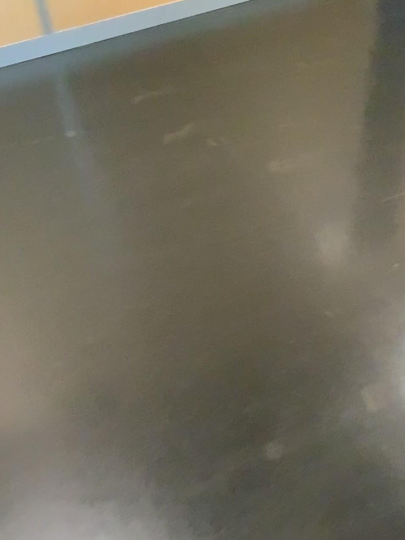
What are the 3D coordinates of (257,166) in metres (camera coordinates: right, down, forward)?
(0.18, -0.34, 2.23)

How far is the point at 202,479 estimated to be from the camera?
4.65ft

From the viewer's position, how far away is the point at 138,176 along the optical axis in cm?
224

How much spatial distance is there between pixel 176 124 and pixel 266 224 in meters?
0.65

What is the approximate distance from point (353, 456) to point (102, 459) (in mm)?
538

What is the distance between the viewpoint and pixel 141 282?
186 centimetres

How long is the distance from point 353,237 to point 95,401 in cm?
87

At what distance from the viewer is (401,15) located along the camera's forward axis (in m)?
3.02

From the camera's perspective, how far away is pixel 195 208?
2.09 m

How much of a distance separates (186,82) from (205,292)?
45.8 inches

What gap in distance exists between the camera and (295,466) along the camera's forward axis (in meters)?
1.42

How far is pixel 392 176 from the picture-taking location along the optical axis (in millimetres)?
2146

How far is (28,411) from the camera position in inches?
61.9

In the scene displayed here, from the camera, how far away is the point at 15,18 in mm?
2750

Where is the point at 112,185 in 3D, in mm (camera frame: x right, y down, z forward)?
(-286, -266, 2203)

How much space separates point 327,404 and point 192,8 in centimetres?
213

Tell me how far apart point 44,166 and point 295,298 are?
1.02 meters

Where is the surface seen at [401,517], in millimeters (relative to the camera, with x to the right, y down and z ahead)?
(394, 490, 1317)
